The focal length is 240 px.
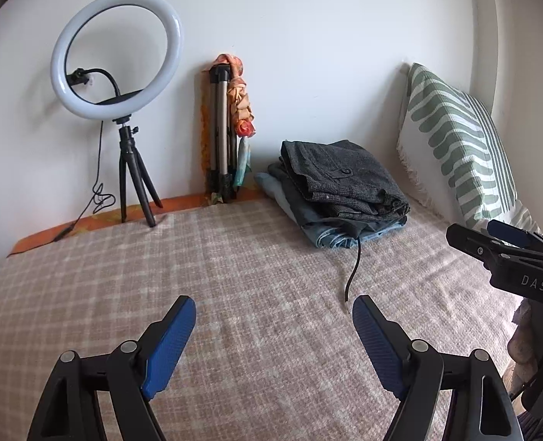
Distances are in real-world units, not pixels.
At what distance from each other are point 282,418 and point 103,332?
0.820 feet

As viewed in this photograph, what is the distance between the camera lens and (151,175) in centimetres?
50.2

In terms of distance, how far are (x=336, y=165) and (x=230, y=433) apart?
49.2 cm

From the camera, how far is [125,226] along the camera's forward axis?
434mm

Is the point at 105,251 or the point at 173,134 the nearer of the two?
the point at 105,251

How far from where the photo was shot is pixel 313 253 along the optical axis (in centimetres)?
39.7

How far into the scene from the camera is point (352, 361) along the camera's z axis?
23.1 centimetres

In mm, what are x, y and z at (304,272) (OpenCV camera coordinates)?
(51, 80, 359)

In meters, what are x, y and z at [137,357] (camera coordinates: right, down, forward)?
(-0.047, 0.047, 0.063)

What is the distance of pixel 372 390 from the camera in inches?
7.75

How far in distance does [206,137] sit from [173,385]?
0.46 m

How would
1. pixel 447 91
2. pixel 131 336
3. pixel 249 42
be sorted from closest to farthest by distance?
pixel 131 336 → pixel 249 42 → pixel 447 91

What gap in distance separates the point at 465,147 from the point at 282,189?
52.8cm

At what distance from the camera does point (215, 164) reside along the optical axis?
499 millimetres

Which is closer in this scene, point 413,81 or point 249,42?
point 249,42

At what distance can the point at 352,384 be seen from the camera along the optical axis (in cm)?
20.6

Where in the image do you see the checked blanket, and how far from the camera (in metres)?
[240,286], 0.329 metres

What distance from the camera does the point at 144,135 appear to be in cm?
44.7
